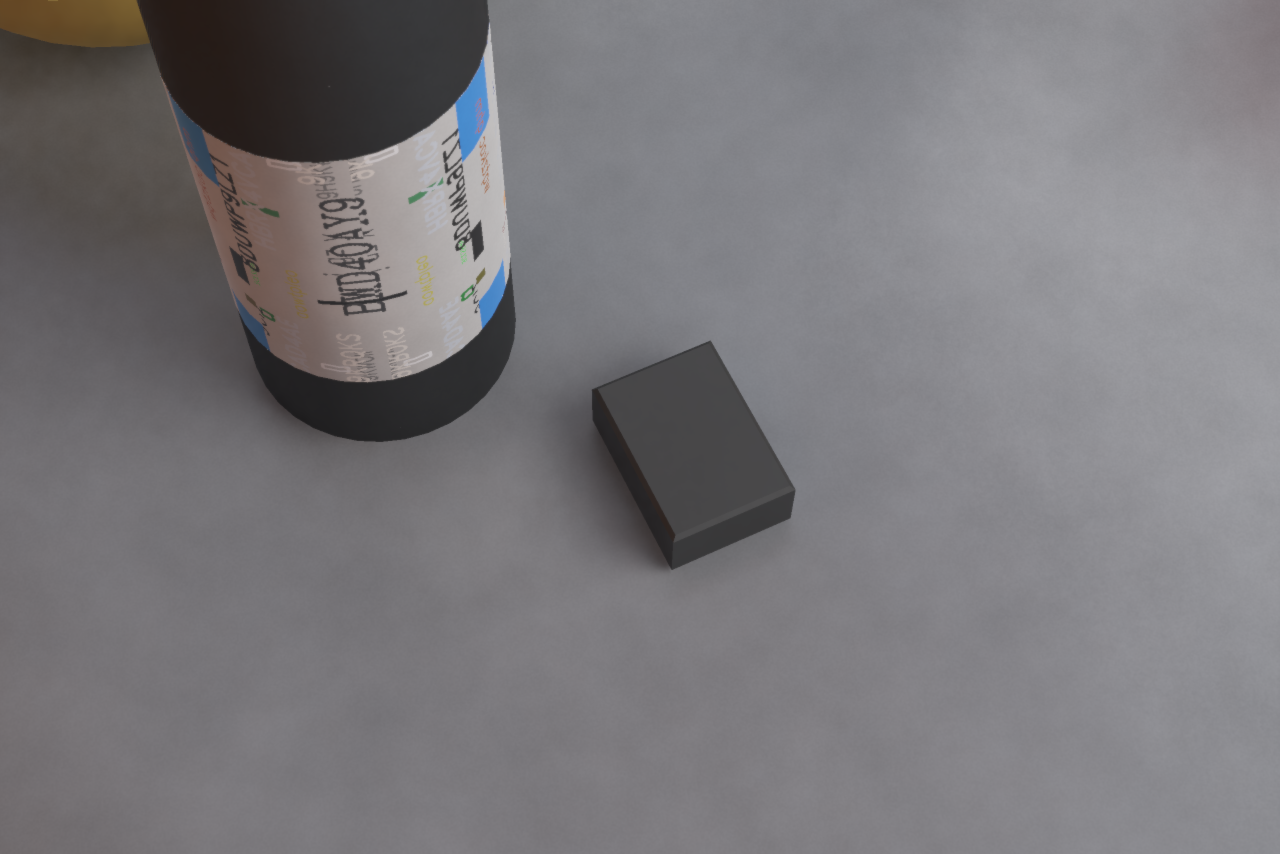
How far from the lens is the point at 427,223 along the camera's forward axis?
550mm

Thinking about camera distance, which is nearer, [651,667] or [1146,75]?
[651,667]

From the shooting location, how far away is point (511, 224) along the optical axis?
0.687 metres

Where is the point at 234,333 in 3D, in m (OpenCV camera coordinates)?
(-0.134, -0.031, 0.666)

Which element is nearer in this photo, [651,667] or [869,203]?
[651,667]

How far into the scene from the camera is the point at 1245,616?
2.041 feet

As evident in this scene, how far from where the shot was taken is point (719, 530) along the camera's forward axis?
24.25 inches

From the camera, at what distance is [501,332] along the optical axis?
641 millimetres

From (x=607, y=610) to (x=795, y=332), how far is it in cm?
11.7

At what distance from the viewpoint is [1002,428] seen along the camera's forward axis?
65.2 cm

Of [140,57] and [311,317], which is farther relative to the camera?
[140,57]

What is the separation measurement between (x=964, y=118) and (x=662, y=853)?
0.935 ft

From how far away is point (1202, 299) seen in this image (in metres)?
0.675

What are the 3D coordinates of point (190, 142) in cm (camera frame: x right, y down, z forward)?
(-11.9, -7.5, 53.2)

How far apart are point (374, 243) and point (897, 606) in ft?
0.657

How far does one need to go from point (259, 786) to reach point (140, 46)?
0.924 feet

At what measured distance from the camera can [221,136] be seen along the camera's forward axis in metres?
0.511

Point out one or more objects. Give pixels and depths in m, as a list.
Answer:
- block (692, 454): 0.620 m
